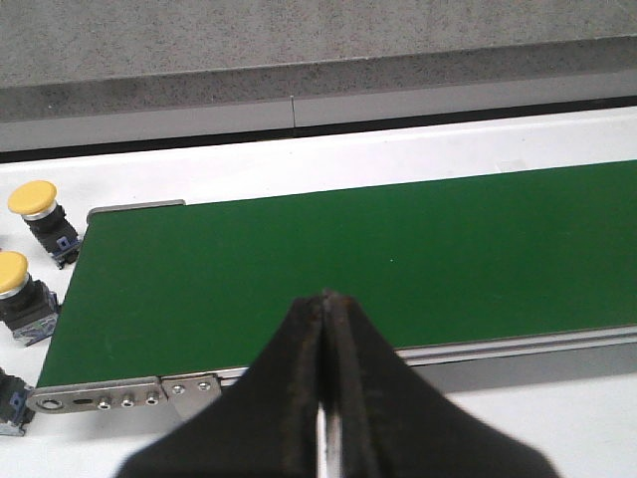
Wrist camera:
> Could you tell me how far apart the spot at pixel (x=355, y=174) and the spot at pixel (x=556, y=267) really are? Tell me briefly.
Roughly 0.235 m in a straight line.
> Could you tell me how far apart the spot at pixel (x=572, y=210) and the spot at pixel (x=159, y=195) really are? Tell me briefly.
Roughly 0.386 m in a straight line.
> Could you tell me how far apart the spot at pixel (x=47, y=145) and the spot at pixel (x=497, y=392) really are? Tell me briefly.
Roughly 0.525 m in a straight line.
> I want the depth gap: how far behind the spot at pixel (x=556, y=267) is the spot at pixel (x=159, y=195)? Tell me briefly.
Looks like 0.170 m.
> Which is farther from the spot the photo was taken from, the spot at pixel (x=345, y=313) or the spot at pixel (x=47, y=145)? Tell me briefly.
That's the spot at pixel (x=47, y=145).
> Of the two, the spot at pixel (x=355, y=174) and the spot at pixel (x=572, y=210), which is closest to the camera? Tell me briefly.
The spot at pixel (x=572, y=210) is closer.
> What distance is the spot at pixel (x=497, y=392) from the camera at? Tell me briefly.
0.353 m.
